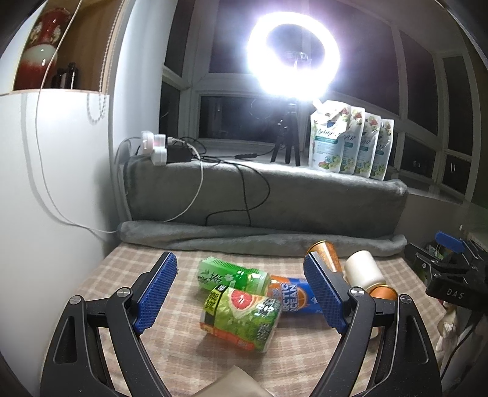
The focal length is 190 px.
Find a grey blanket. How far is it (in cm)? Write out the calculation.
Location: (244, 240)
Edge pixels: (261, 255), (263, 228)
Apparent span = sqrt((263 - 261)^2 + (255 - 228)^2) = 27 px
Actual span ≈ 6.5 cm
Distance from the camera = focal length * actual span / apparent span = 190 * 6.5 / 27 = 45.7 cm
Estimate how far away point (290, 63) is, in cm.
40.6
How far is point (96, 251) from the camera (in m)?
0.367
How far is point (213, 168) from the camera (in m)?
0.416
